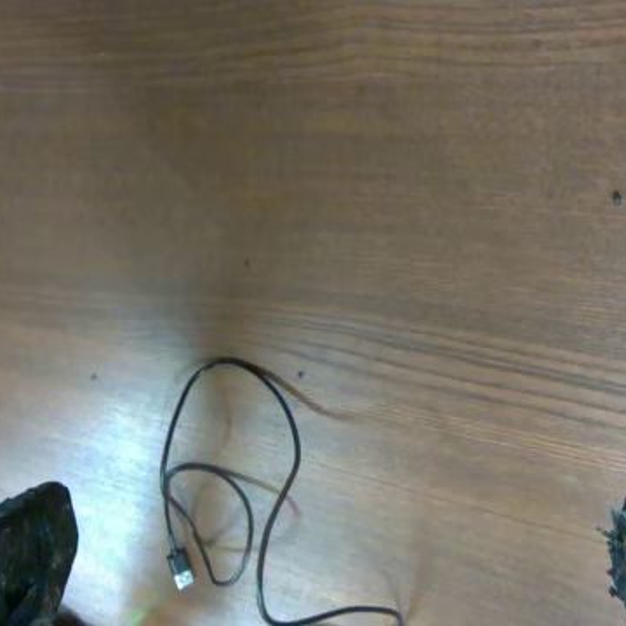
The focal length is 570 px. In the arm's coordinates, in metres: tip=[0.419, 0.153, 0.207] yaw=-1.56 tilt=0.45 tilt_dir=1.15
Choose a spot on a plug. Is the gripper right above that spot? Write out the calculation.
Plug: pixel (178, 557)
Going straight down, the gripper lands at: (524, 287)
Gap right in the image ≈ -0.245 m
Gap up in the image ≈ -0.236 m
Image right, in the arm's axes = (cos(yaw), sin(yaw)) = (cos(-1.56), sin(-1.56)) = (0.011, -1.000)
Image up, in the arm's axes = (-sin(yaw), cos(yaw)) = (1.000, 0.011)
Move = gap right · image right + gap up · image up = -0.245 · (0.011, -1.000) + (-0.236) · (1.000, 0.011) = (-0.239, 0.242) m
Goal = tip + move = (0.419, 0.153) + (-0.239, 0.242) = (0.180, 0.395) m
Distance to move = √((-0.239)² + 0.242²) = 0.340 m
Lined up (within 0.02 m)? 0.340 ≥ 0.02, so no
